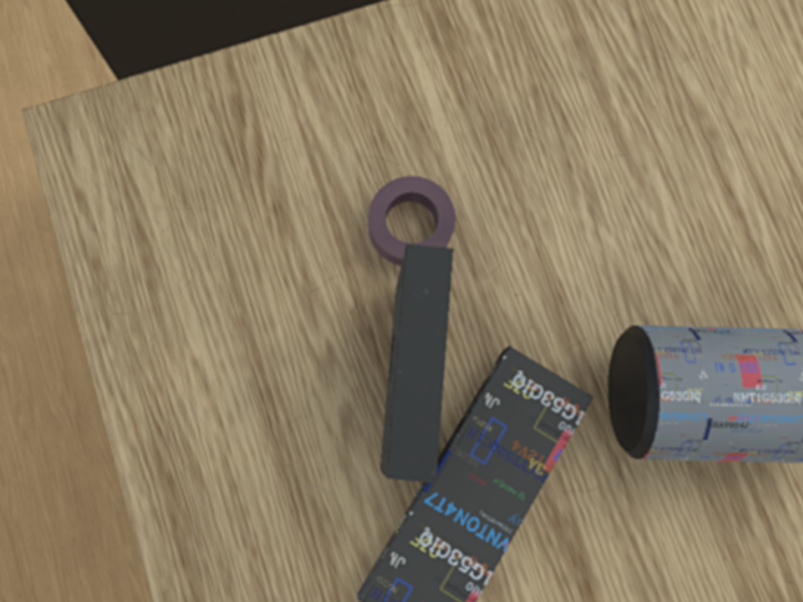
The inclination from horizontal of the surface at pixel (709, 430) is 35°.
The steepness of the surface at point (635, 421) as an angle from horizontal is 90°.
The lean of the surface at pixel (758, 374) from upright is 78°.
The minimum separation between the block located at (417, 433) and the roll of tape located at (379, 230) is 13 mm.
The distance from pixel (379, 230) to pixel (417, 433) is 151 mm.
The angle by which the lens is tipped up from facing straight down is 11°.
